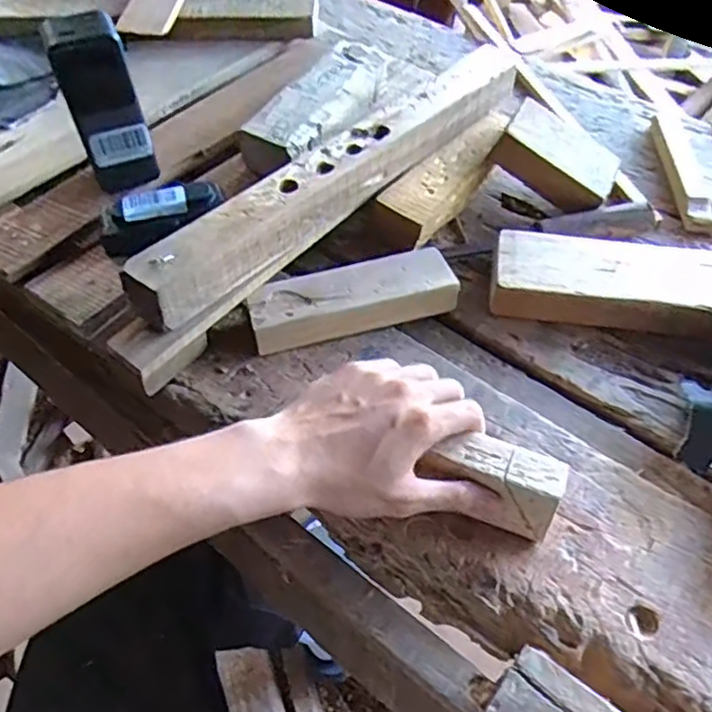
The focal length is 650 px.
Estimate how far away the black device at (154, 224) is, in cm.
54.3
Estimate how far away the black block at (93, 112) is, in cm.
53.9
